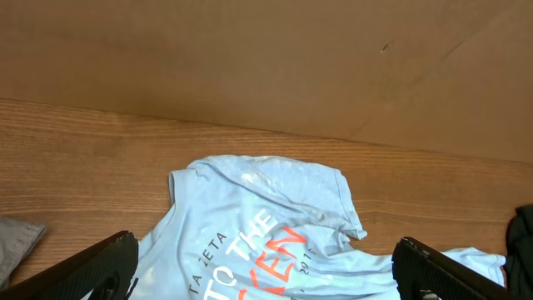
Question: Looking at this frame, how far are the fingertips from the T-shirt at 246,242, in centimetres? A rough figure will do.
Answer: 33 cm

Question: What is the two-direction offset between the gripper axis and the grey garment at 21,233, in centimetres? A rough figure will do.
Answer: 26 cm to the left / 13 cm down

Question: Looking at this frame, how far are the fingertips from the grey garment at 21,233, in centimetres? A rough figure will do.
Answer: 32 cm

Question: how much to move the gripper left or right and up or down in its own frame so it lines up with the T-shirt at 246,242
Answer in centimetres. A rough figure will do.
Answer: 3 cm to the left / 23 cm down

